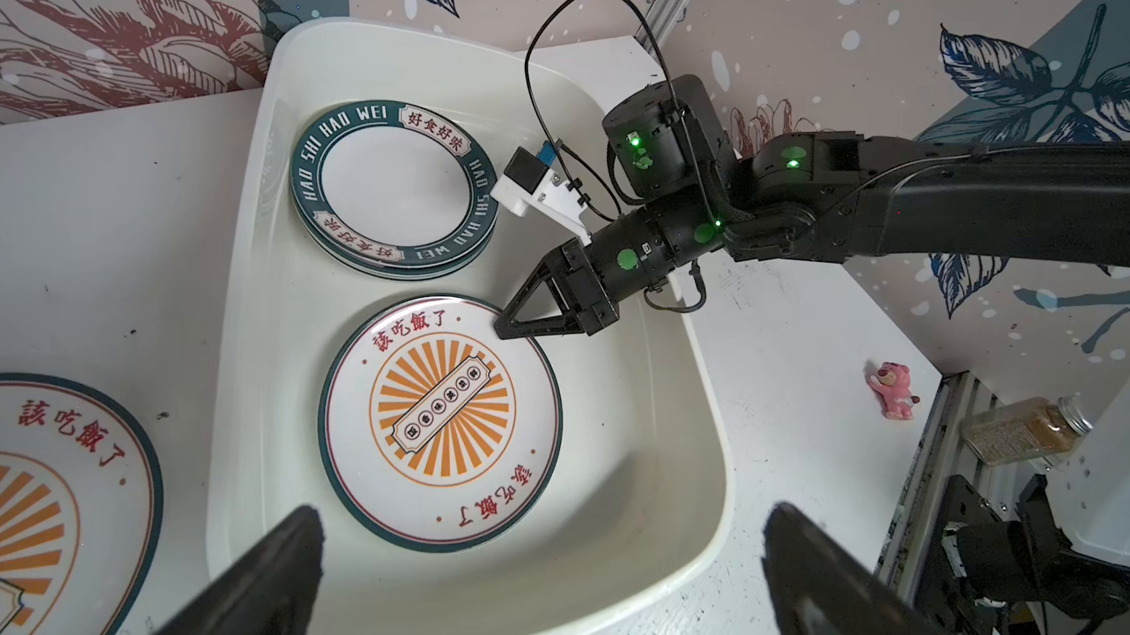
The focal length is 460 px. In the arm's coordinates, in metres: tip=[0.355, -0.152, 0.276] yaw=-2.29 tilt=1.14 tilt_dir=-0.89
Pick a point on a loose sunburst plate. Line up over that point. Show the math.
Loose sunburst plate: pixel (5, 501)
Where the gripper would land: (396, 598)
Error right in the image ≈ -0.212 m
Error up in the image ≈ 0.039 m
Image right, in the arm's axes = (cos(yaw), sin(yaw)) = (cos(-2.29), sin(-2.29)) = (-0.659, -0.752)
Image up, in the arm's axes = (-sin(yaw), cos(yaw)) = (0.752, -0.659)
Move = error right × image right + error up × image up = -0.212 × (-0.659, -0.752) + 0.039 × (0.752, -0.659) = (0.169, 0.134) m
Target = tip + move = (0.355, -0.152) + (0.169, 0.134) = (0.524, -0.018) m
Distance to move = √(0.169² + 0.134²) = 0.216 m
Lined up before the move (within 0.02 m)? 0.216 ≥ 0.02, so no
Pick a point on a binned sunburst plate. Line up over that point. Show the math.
Binned sunburst plate: pixel (441, 424)
Where the gripper would land: (396, 598)
Error right in the image ≈ 0.015 m
Error up in the image ≈ 0.102 m
Image right, in the arm's axes = (cos(yaw), sin(yaw)) = (cos(-2.29), sin(-2.29)) = (-0.659, -0.752)
Image up, in the arm's axes = (-sin(yaw), cos(yaw)) = (0.752, -0.659)
Move = error right × image right + error up × image up = 0.015 × (-0.659, -0.752) + 0.102 × (0.752, -0.659) = (0.067, -0.078) m
Target = tip + move = (0.355, -0.152) + (0.067, -0.078) = (0.422, -0.230) m
Distance to move = √(0.067² + (-0.078)²) = 0.103 m
Lined up before the move (within 0.02 m)? 0.103 ≥ 0.02, so no
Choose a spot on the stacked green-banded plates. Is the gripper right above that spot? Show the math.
Stacked green-banded plates: pixel (389, 180)
Where the gripper would land: (396, 598)
Error right in the image ≈ -0.062 m
Error up in the image ≈ 0.301 m
Image right, in the arm's axes = (cos(yaw), sin(yaw)) = (cos(-2.29), sin(-2.29)) = (-0.659, -0.752)
Image up, in the arm's axes = (-sin(yaw), cos(yaw)) = (0.752, -0.659)
Move = error right × image right + error up × image up = -0.062 × (-0.659, -0.752) + 0.301 × (0.752, -0.659) = (0.267, -0.152) m
Target = tip + move = (0.355, -0.152) + (0.267, -0.152) = (0.622, -0.304) m
Distance to move = √(0.267² + (-0.152)²) = 0.307 m
Lined up (within 0.02 m)? 0.307 ≥ 0.02, so no
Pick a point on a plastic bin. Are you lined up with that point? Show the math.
Plastic bin: pixel (681, 431)
Where the gripper would land: (396, 598)
Error right in the image ≈ 0.201 m
Error up in the image ≈ 0.103 m
Image right, in the arm's axes = (cos(yaw), sin(yaw)) = (cos(-2.29), sin(-2.29)) = (-0.659, -0.752)
Image up, in the arm's axes = (-sin(yaw), cos(yaw)) = (0.752, -0.659)
Move = error right × image right + error up × image up = 0.201 × (-0.659, -0.752) + 0.103 × (0.752, -0.659) = (-0.055, -0.219) m
Target = tip + move = (0.355, -0.152) + (-0.055, -0.219) = (0.300, -0.371) m
Distance to move = √((-0.055)² + (-0.219)²) = 0.226 m
Lined up (within 0.02 m)? 0.226 ≥ 0.02, so no
